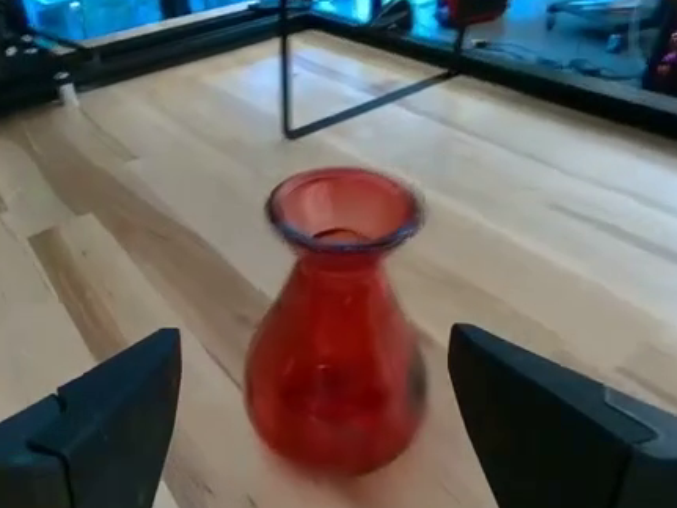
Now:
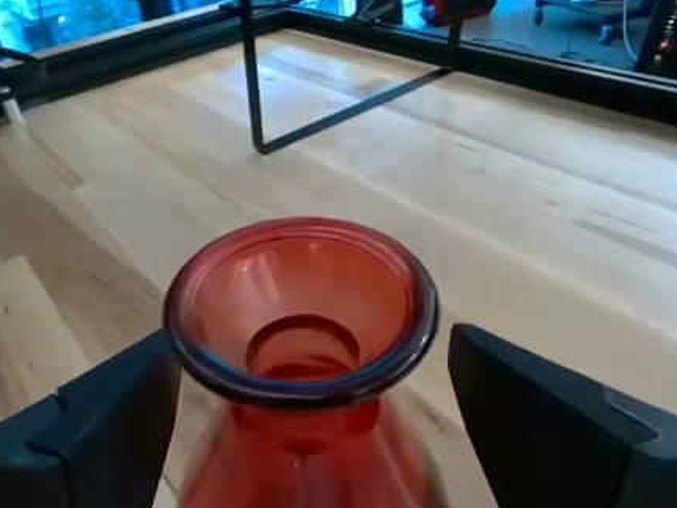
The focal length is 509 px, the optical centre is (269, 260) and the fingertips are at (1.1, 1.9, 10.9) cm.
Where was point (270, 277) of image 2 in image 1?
[324, 204]
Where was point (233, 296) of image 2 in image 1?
[302, 213]
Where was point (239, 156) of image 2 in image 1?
[268, 141]
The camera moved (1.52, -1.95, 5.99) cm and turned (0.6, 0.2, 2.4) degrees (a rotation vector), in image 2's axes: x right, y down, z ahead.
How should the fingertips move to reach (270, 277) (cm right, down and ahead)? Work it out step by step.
In image 1: (324, 204)
Lens distortion: small
Without the rotation = (324, 204) rotated by (-0.6, -0.2, -2.4) degrees = (320, 207)
Disparity in y = 207 − 277 = -70 px
Pixels from centre = 207 − 260 = -53 px
Depth = (focal length × move down − pixels from centre × move ahead) ÷ disparity = (509 × (-1.95) − (-53) × 5.99) ÷ (-70) = (-992.55 − (-317.47)) ÷ (-70) = -675.08 ÷ (-70) = 9.6 cm
Right of the camera = (x − centre x) × depth ÷ focal length = (270 − 269) × 9.6 ÷ 509 = 0.0 cm
Down from the camera = (y − centre y) × depth ÷ focal length = (277 − 260) × 9.6 ÷ 509 = 0.3 cm
From the fingertips = (right, down, depth) − fingertips = (0.0, 0.3, 9.6) − (1.1, 1.9, 10.9) = (-1.1, -1.6, -1.3) cm
Between the fingers? no
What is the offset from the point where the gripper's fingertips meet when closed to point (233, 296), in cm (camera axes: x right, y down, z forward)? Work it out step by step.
In image 1: (302, 213)
Lens distortion: small
Without the rotation = (302, 213) rotated by (-0.6, -0.2, -2.4) degrees = (298, 217)
Disparity in y = 217 − 296 = -79 px
Pixels from centre = 217 − 260 = -43 px
Depth = (focal length × move down − pixels from centre × move ahead) ÷ disparity = (509 × (-1.95) − (-43) × 5.99) ÷ (-79) = (-992.55 − (-257.57)) ÷ (-79) = -734.98 ÷ (-79) = 9.3 cm
Right of the camera = (x − centre x) × depth ÷ focal length = (233 − 269) × 9.3 ÷ 509 = -0.7 cm
Down from the camera = (y − centre y) × depth ÷ focal length = (296 − 260) × 9.3 ÷ 509 = 0.7 cm
From the fingertips = (right, down, depth) − fingertips = (-0.7, 0.7, 9.3) − (1.1, 1.9, 10.9) = (-1.8, -1.2, -1.6) cm
Between the fingers? maybe
